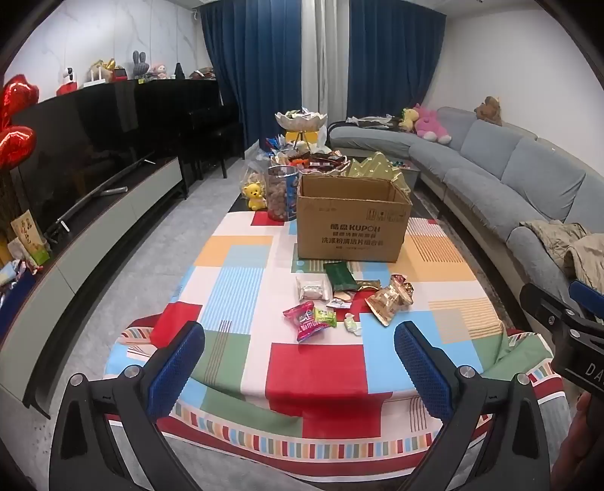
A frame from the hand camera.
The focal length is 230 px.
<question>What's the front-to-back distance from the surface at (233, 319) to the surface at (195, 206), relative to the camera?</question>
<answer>128.9 cm</answer>
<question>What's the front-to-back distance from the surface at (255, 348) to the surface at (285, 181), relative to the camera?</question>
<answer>23.3 cm</answer>
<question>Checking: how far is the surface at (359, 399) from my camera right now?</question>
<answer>29.2 cm</answer>
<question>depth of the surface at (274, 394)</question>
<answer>30.0 cm</answer>
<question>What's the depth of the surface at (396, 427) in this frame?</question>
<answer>27.4 cm</answer>
